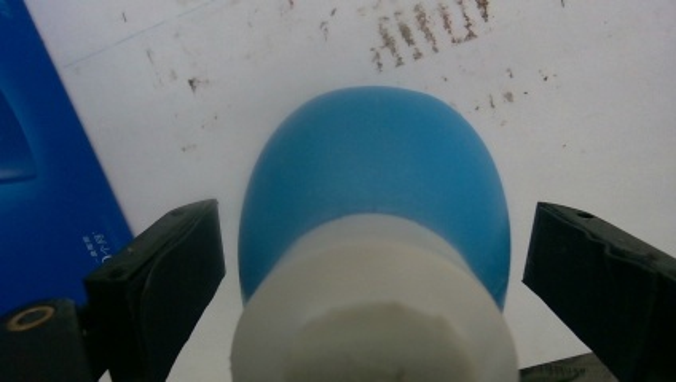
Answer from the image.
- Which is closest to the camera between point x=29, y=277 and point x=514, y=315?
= point x=29, y=277
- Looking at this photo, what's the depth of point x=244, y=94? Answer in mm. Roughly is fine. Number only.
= 219
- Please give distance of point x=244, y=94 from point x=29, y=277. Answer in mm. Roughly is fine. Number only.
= 149
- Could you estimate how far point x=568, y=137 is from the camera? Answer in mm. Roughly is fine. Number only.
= 209
